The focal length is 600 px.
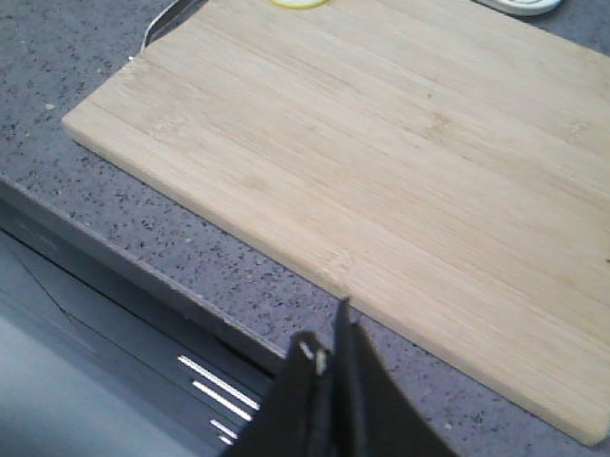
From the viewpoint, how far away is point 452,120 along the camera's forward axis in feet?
1.175

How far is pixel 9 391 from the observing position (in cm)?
110.9

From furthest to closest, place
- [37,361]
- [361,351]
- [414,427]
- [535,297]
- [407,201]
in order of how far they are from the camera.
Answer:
[37,361] > [407,201] > [535,297] > [361,351] > [414,427]

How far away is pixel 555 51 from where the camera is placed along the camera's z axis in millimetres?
390

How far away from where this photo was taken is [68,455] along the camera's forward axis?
1060 mm

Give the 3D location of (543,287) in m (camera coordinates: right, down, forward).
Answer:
(0.121, 0.030, 0.304)

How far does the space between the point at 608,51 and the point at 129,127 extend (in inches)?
12.94

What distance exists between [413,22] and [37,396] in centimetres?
99.9

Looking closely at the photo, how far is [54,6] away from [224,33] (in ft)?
0.428

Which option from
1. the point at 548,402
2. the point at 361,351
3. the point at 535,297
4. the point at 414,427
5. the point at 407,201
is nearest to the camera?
the point at 414,427

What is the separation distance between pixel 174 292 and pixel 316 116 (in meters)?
0.132

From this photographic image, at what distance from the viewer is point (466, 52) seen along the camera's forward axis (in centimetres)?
38.8

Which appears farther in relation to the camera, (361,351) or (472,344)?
(472,344)

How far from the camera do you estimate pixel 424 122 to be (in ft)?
1.171

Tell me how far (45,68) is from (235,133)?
14.4cm

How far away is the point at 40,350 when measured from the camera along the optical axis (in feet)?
3.745

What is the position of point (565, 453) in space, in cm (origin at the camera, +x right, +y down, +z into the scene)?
(12.1, 10.4, 28.0)

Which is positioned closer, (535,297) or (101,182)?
(535,297)

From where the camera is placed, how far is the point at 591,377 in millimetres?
281

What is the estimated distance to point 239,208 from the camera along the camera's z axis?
325 mm

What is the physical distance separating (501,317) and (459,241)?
45mm

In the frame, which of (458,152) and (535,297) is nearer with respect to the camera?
(535,297)

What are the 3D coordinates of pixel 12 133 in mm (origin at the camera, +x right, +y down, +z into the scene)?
(-176, -58, 367)
